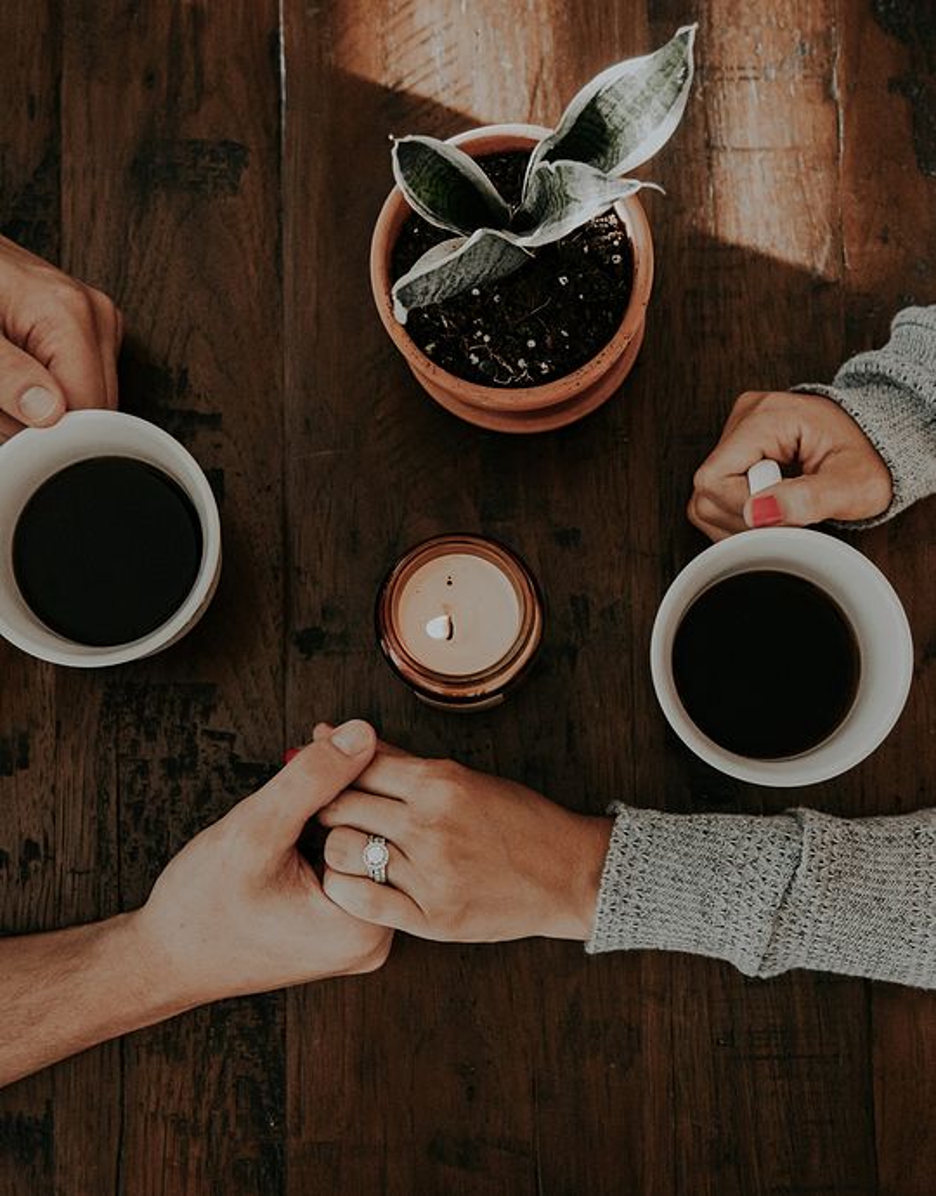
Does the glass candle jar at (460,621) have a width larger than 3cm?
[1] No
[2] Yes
[2]
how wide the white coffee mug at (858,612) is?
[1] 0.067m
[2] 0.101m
[2]
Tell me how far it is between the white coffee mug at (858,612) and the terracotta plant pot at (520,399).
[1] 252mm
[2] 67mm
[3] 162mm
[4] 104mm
[3]
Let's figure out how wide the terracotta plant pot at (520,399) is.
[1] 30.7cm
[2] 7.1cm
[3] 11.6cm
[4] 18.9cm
[3]
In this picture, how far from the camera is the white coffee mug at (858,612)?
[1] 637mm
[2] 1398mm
[1]
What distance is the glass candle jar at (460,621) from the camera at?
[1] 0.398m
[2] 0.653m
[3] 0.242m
[2]
